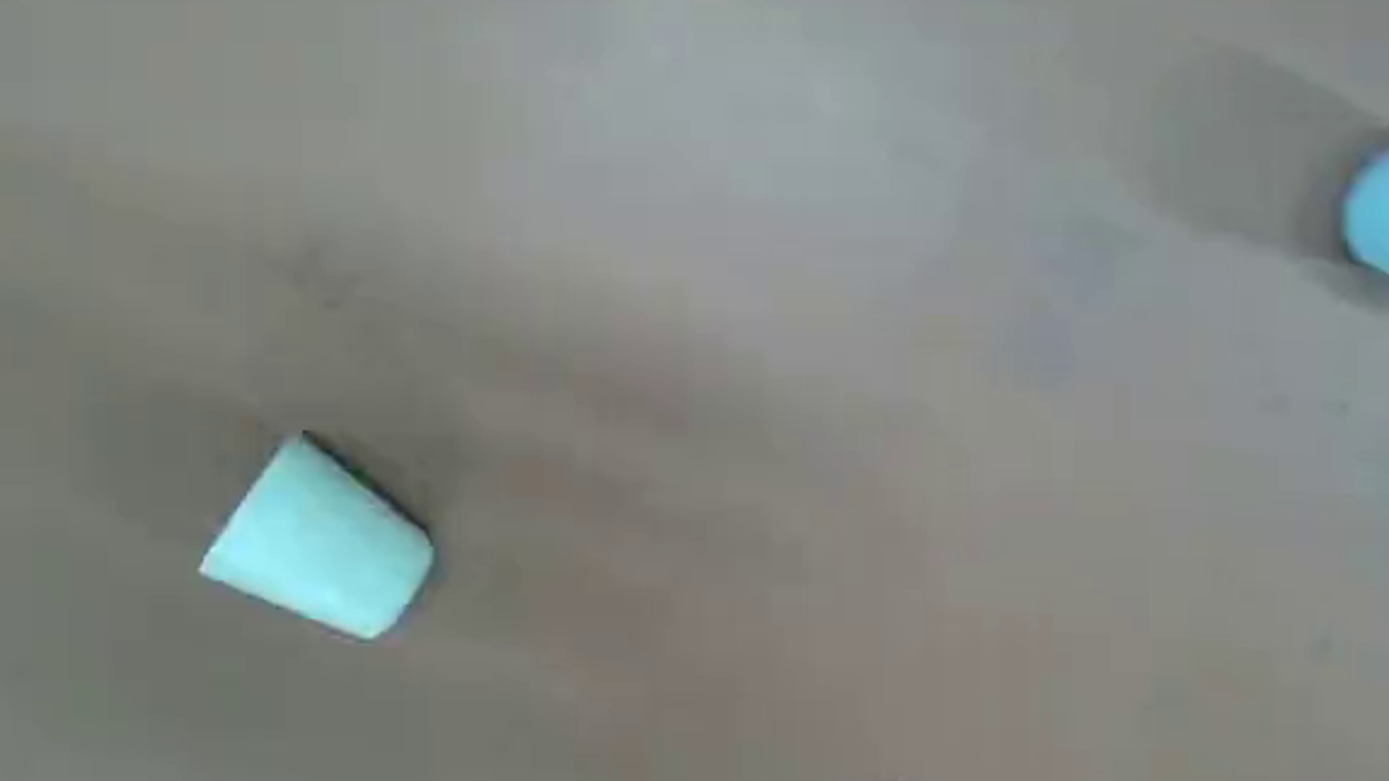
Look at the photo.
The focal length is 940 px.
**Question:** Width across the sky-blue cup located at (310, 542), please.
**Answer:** 8.4 centimetres

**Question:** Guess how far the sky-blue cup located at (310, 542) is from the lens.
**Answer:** 40.9 centimetres

